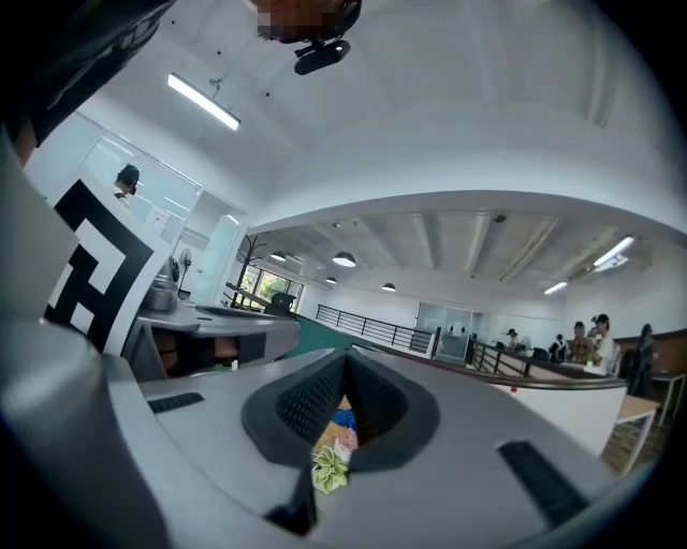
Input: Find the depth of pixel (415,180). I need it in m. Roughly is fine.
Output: 1.1 metres
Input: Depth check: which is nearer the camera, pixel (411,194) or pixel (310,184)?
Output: pixel (411,194)
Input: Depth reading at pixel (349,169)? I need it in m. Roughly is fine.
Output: 1.6 metres
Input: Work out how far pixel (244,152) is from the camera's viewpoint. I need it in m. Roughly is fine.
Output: 2.4 metres
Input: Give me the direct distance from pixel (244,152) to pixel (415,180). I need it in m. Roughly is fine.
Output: 3.3 metres
